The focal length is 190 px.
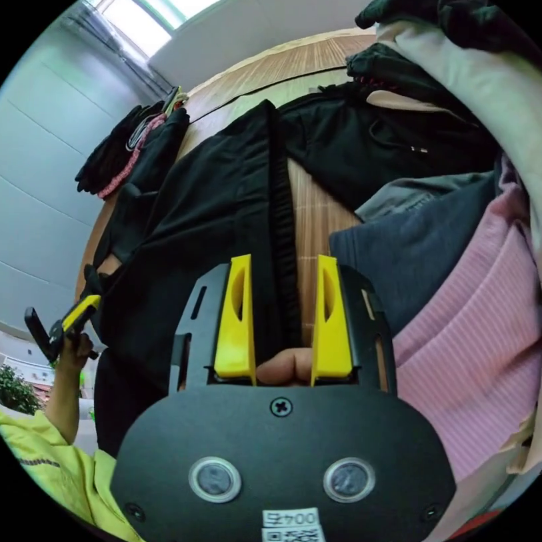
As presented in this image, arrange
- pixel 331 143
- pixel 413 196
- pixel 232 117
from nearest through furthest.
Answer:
pixel 413 196, pixel 331 143, pixel 232 117

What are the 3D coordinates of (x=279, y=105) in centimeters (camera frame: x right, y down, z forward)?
(1.2, -41.5, 35.5)

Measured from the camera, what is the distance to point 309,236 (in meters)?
0.230

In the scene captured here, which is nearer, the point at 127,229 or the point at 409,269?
the point at 409,269

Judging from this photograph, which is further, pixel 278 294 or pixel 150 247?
pixel 150 247

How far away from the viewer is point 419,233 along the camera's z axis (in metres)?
0.132

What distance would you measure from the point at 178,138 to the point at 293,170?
0.537 meters

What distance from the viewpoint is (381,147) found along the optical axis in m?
0.196

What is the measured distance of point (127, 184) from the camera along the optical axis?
50.3cm

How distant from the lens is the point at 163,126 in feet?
1.737

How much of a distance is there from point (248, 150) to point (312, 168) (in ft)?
0.463

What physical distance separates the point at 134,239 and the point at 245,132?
430 mm

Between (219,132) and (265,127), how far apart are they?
5.74 inches

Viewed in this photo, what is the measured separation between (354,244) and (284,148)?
22.5 centimetres

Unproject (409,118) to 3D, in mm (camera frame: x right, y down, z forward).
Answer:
(214, -242, 180)

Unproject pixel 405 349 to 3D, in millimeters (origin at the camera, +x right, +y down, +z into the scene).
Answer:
(105, 64, 117)

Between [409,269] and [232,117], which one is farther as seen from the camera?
[232,117]

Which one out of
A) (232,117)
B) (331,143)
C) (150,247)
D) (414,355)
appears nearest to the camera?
(414,355)

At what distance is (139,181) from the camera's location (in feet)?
1.517

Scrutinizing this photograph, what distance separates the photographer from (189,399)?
0.048 m

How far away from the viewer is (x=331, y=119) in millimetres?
236

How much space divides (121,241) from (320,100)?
0.696 meters

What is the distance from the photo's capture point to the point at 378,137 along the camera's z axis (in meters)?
0.204
